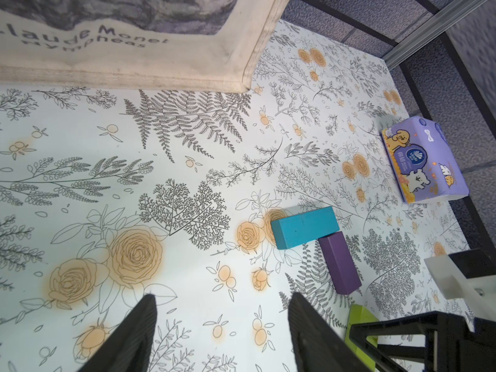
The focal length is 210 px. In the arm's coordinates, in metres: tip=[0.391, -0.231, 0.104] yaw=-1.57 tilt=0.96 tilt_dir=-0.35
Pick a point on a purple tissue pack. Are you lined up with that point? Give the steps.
Purple tissue pack: pixel (428, 173)
Where the gripper would land if lowered straight down: (171, 294)
Gap right in the picture ≈ 0.390 m
Gap up in the picture ≈ 0.158 m
Picture right, in the arm's axes = (cos(yaw), sin(yaw)) = (cos(-1.57), sin(-1.57)) = (0.001, -1.000)
Picture up, in the arm's axes = (-sin(yaw), cos(yaw)) = (1.000, 0.001)
Move = gap right · picture right + gap up · picture up = 0.390 · (0.001, -1.000) + 0.158 · (1.000, 0.001) = (0.158, -0.390) m
New position = tip + move = (0.391, -0.231) + (0.158, -0.390) = (0.549, -0.621) m
Length of the move = √(0.158² + (-0.390)²) = 0.421 m
Lined up (within 0.02 m)? 0.421 ≥ 0.02, so no
